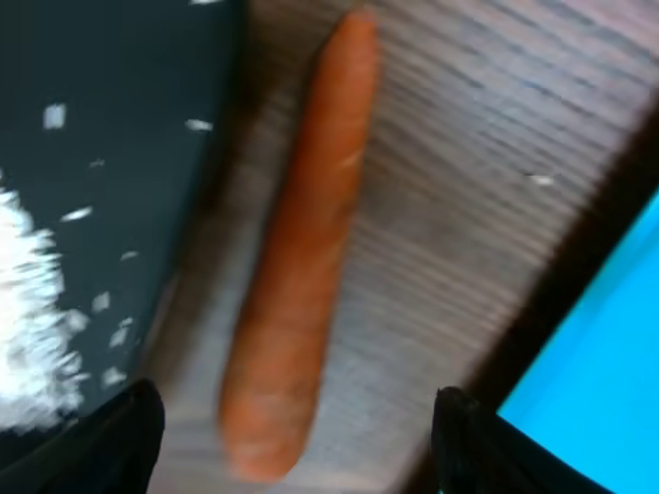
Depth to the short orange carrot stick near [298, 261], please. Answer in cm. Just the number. 12.2
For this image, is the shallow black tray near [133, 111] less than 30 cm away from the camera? yep
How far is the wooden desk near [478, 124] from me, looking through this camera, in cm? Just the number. 11.9
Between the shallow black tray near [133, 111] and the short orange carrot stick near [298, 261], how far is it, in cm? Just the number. 6.2
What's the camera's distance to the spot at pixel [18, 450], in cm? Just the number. 15.3
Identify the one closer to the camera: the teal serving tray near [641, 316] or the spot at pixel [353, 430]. teal serving tray near [641, 316]
